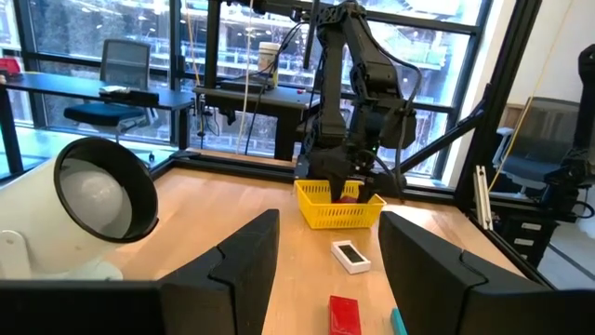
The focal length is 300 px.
the tray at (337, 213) horizontal side vs hand	Right.
fingertip approach distance the tray	37.8 cm.
